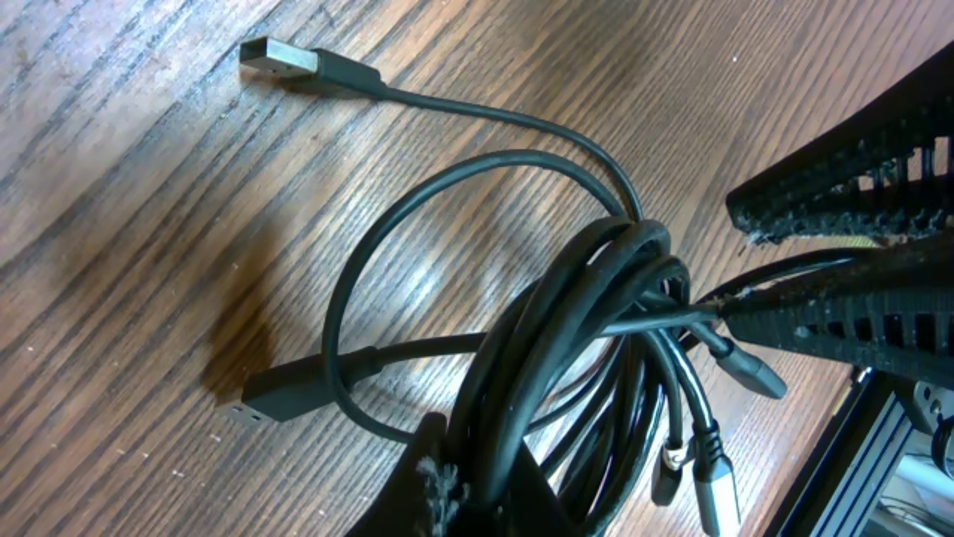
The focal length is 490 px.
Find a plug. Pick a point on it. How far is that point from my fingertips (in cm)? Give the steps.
Where the fingertips would meet: pixel (473, 441), depth ≈ 9.5 cm
Plug: pixel (713, 475), depth ≈ 13.3 cm
Ahead = object depth − fingertip depth = 13.3 − 9.5 = 3.8 cm
Right of the fingertips ≈ 6.6 cm
Down from the fingertips ≈ 2.3 cm
Distance = √(ahead² + right² + down²) = √(3.8² + 6.6² + 2.3²) = 8.0 cm
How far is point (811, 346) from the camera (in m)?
0.111
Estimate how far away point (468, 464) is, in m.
0.080
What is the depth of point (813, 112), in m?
0.228
